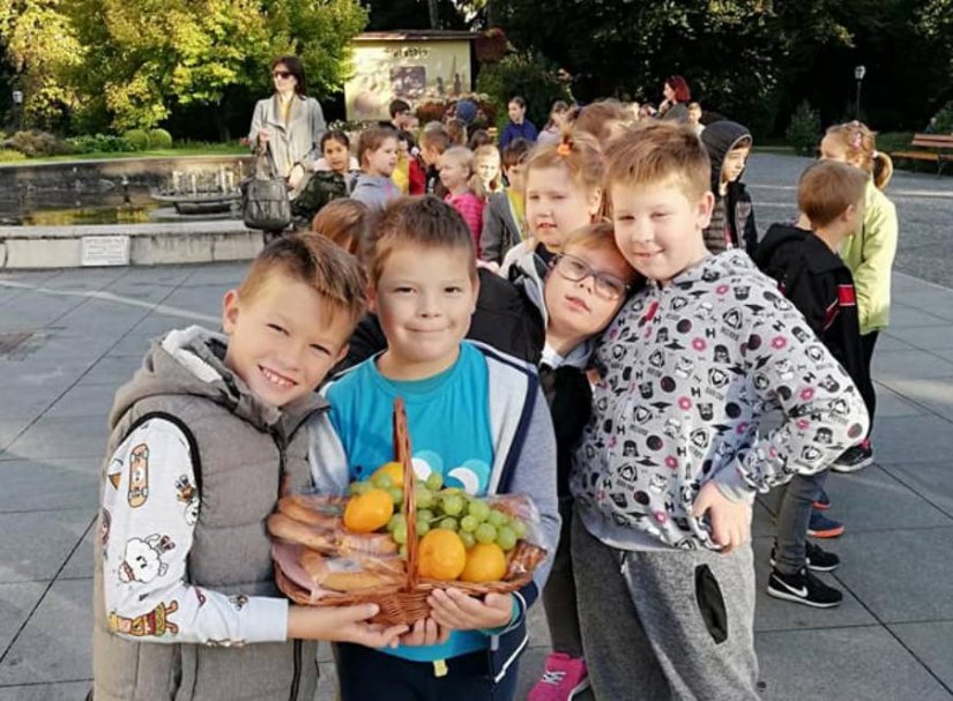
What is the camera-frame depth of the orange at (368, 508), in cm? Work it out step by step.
Opposite edges: (343, 510), (393, 510)
Physical size across the line of sight ≈ 9.4 cm
Size in pixels = 393 - 343 = 50 px
Focal length ≈ 920 px
Depth = focal length * physical size / size in pixels = 920 * 9.4 / 50 = 173.0 cm
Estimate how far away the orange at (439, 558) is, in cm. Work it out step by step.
Opposite edges: (441, 528), (441, 581)
Physical size across the line of sight ≈ 9.8 cm
Size in pixels = 581 - 528 = 53 px
Depth = focal length * physical size / size in pixels = 920 * 9.8 / 53 = 170.1 cm
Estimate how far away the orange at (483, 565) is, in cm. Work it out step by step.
Opposite edges: (462, 571), (506, 571)
Physical size across the line of sight ≈ 8.3 cm
Size in pixels = 506 - 462 = 44 px
Depth = focal length * physical size / size in pixels = 920 * 8.3 / 44 = 173.5 cm
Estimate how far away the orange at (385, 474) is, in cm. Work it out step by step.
Opposite edges: (370, 477), (404, 477)
Physical size across the line of sight ≈ 6.7 cm
Size in pixels = 404 - 370 = 34 px
Depth = focal length * physical size / size in pixels = 920 * 6.7 / 34 = 181.3 cm
